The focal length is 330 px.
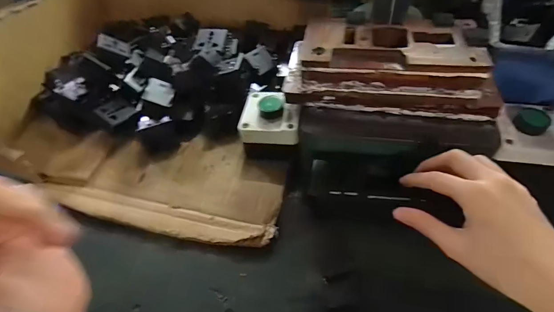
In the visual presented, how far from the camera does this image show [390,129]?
0.332m

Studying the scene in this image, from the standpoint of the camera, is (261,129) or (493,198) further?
(261,129)

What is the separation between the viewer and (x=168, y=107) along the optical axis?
416mm

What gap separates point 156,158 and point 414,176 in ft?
0.971

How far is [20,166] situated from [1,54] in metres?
0.166

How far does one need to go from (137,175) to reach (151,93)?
104 millimetres

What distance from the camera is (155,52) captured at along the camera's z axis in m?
0.446

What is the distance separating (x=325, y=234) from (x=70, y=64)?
15.49 inches

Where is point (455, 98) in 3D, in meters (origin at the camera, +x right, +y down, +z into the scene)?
(0.177, -0.057, 0.327)

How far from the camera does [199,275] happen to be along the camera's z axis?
31.4 centimetres

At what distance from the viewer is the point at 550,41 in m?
0.422

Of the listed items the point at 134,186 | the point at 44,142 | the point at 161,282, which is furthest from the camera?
the point at 44,142

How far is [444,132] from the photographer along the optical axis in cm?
32.0

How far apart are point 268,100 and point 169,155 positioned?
0.143 m

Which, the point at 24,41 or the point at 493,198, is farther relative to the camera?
the point at 24,41

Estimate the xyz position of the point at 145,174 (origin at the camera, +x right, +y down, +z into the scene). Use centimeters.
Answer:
(-15.8, 2.2, 39.5)

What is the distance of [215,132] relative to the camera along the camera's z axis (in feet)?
1.377

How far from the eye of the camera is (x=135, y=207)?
36.2 centimetres

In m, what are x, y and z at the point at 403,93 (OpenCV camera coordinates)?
(0.128, -0.063, 0.334)

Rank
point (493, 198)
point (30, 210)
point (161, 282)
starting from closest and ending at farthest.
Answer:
point (30, 210)
point (493, 198)
point (161, 282)

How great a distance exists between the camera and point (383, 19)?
45.9 centimetres

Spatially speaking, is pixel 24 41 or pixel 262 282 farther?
pixel 24 41
